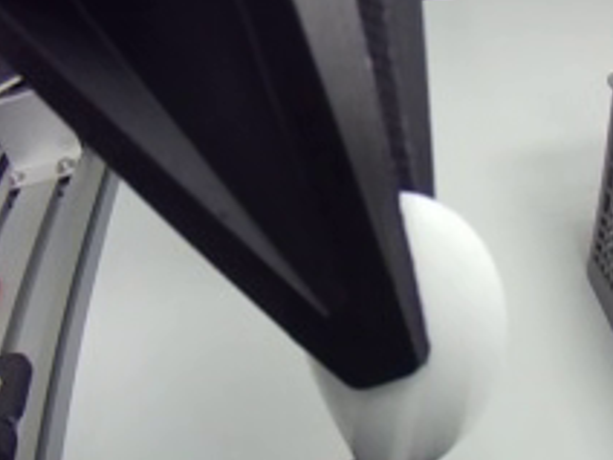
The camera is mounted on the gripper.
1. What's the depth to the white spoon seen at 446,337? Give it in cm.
8 centimetres
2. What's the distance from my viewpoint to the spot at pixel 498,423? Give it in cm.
27 centimetres
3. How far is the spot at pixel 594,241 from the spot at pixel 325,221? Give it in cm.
28 centimetres
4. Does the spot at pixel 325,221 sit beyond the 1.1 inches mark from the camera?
yes
